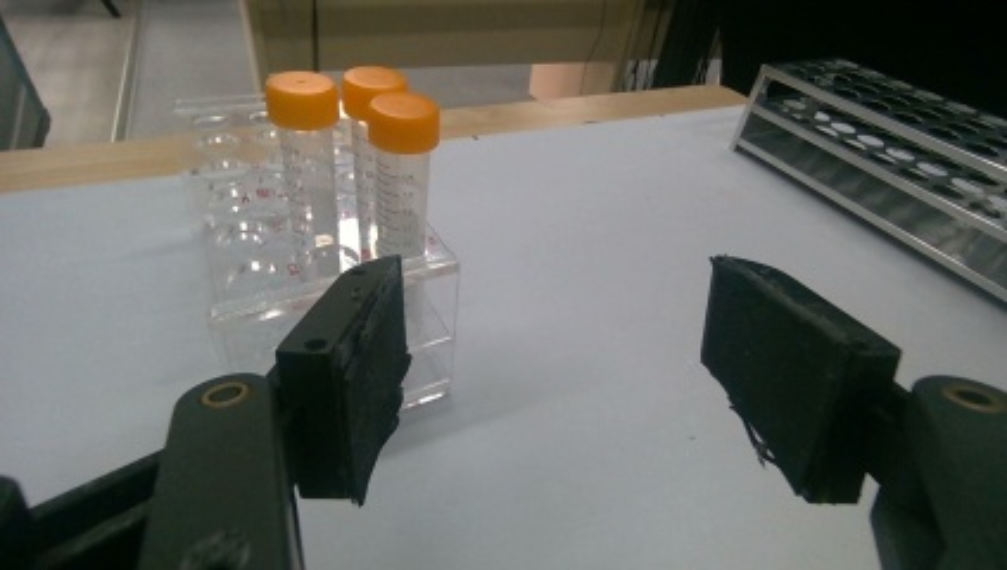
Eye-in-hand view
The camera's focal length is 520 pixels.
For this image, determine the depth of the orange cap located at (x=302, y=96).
15.0 cm

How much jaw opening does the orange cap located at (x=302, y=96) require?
2.0 cm

